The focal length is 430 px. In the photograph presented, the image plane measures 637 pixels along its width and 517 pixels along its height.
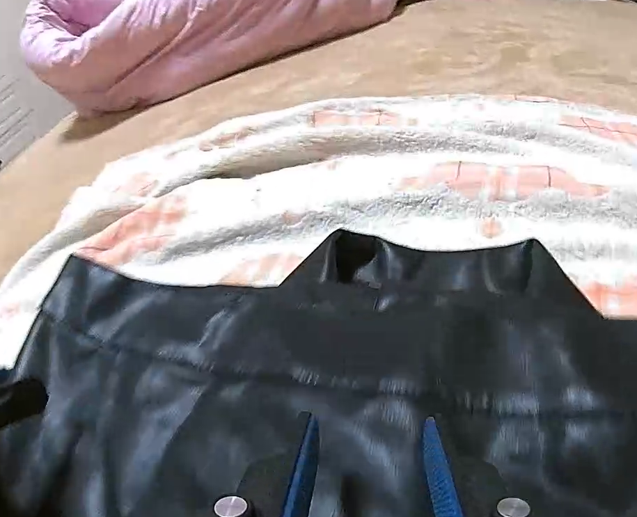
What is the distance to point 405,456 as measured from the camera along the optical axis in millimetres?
135

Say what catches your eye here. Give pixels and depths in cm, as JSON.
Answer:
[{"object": "tan cover", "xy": [443, 52], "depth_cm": 64.8}, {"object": "pink quilt", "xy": [179, 24], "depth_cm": 74.0}, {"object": "shiny black leather-like garment", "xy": [617, 421], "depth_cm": 11.8}]

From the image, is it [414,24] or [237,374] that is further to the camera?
[414,24]

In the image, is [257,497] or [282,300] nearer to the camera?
[257,497]

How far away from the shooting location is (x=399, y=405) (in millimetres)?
150

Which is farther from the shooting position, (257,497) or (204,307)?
(204,307)

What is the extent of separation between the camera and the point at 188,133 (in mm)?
605

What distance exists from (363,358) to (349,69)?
604 millimetres

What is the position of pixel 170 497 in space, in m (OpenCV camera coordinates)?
(-0.065, 0.095, 0.149)

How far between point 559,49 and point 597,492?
746 mm

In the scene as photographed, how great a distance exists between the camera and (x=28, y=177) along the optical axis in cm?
83.0

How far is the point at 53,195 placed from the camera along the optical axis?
25.03 inches

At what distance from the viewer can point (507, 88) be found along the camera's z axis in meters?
0.478

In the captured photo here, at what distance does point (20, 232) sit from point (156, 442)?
589mm

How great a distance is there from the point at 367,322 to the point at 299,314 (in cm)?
3.5

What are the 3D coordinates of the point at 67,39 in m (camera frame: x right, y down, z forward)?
(-0.577, -0.513, 0.749)

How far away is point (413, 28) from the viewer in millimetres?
839

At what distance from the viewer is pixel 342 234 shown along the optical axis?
0.261 m
